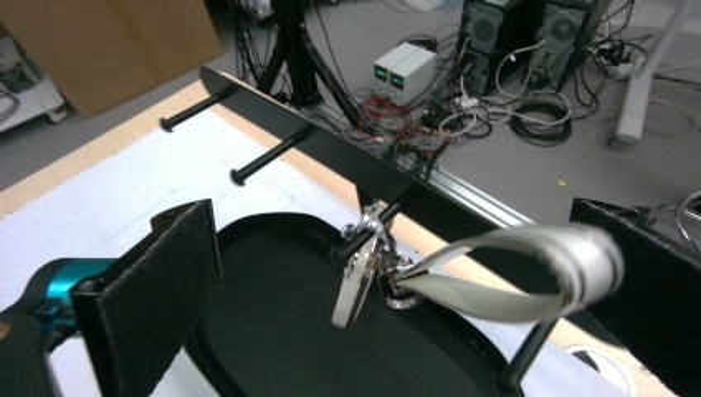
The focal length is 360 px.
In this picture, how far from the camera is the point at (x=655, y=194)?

Approximately 111.7 cm.

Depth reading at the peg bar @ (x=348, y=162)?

Approximately 16.6 cm.

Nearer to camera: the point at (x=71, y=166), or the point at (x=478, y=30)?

The point at (x=71, y=166).

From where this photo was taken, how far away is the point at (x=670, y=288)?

Approximately 6.5 cm.

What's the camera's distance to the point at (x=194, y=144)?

Approximately 46.9 cm.

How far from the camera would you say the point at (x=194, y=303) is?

Approximately 8.0 cm.

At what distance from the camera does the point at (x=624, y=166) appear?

Approximately 120.0 cm.

